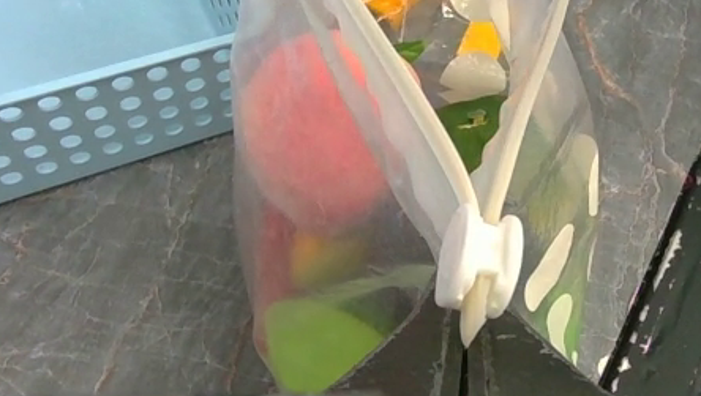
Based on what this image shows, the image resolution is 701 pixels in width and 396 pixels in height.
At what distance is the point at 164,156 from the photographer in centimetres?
38.6

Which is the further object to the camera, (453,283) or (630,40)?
(630,40)

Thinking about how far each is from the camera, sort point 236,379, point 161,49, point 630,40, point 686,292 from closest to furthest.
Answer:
1. point 236,379
2. point 686,292
3. point 161,49
4. point 630,40

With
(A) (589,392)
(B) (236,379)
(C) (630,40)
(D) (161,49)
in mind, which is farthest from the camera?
(C) (630,40)

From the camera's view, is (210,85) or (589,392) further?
(210,85)

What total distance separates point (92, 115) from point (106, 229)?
2.47 inches

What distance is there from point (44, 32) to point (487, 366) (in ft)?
1.301

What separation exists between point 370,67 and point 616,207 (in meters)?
0.299

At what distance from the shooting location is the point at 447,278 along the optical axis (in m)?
0.106

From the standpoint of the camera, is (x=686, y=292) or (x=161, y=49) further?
(x=161, y=49)

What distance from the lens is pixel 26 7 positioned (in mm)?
425

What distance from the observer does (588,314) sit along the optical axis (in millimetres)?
352

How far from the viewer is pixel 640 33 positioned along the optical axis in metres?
0.454

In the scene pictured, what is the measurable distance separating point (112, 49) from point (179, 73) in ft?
0.358

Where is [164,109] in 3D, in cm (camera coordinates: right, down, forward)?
(-8.7, -4.3, 35.0)

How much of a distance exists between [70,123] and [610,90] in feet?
1.022

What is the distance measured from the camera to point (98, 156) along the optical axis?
360 millimetres

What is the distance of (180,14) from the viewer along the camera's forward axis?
16.92 inches

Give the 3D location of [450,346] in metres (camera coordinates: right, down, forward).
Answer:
(0.014, 0.021, 0.096)

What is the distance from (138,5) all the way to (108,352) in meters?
0.209

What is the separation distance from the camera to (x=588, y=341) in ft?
1.132

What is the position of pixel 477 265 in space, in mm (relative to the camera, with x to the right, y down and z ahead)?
(20, 10, 104)

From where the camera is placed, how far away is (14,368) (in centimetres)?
33.1
